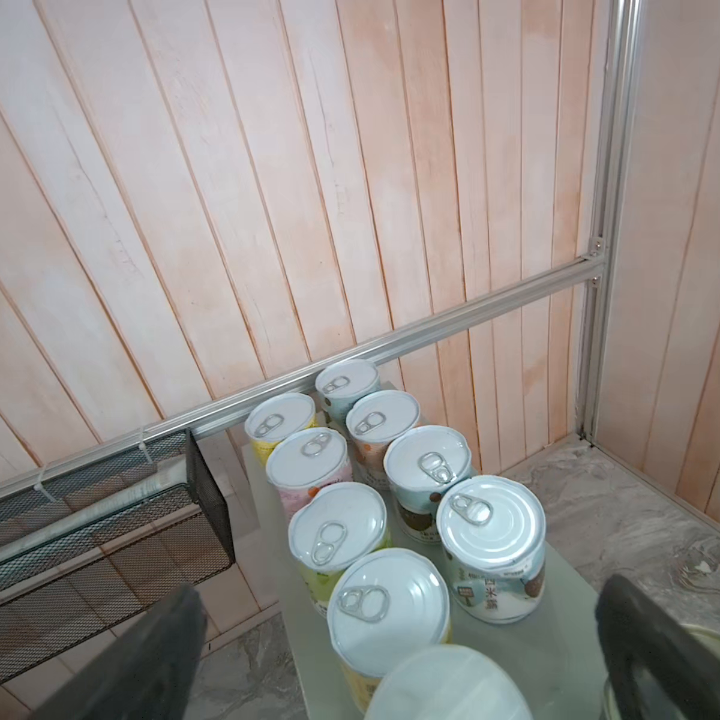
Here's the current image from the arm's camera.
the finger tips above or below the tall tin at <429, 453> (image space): Below
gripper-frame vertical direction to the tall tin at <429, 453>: Down
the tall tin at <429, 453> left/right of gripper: Right
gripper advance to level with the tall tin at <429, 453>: 22.2 centimeters
